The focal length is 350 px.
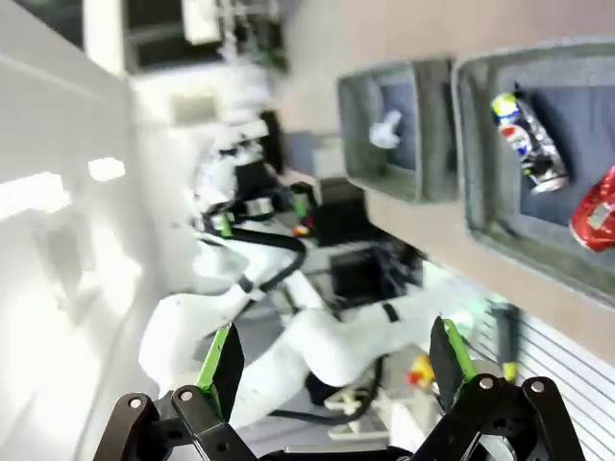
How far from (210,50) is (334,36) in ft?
8.763

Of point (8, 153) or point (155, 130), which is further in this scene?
point (155, 130)

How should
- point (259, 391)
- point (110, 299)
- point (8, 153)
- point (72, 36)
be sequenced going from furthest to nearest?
point (72, 36)
point (110, 299)
point (8, 153)
point (259, 391)

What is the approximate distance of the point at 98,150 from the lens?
3.417 m

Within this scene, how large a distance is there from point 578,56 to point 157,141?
546.3 centimetres

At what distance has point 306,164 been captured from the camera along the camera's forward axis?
1.817 metres

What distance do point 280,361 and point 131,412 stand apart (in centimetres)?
65.8

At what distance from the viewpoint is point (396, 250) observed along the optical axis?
2.517 metres

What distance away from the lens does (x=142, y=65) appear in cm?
449.6

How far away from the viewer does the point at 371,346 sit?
2.301 feet

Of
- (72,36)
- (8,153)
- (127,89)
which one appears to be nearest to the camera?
(8,153)

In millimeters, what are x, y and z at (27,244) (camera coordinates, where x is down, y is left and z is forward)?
(31, 1814, 1803)

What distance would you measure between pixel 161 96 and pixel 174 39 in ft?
2.967

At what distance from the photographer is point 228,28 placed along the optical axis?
4072 mm

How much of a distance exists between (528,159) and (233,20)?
15.941 ft

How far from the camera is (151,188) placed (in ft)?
16.673

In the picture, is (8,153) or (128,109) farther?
(128,109)

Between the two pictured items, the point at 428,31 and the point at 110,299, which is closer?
the point at 428,31

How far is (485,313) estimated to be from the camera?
0.684m

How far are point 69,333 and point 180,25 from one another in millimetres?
4518

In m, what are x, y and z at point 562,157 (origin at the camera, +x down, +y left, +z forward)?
(-0.089, -0.282, 0.306)

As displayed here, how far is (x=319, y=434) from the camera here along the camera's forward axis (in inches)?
134.89

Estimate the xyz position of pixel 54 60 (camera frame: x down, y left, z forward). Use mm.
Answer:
(-1660, 2323, 2367)
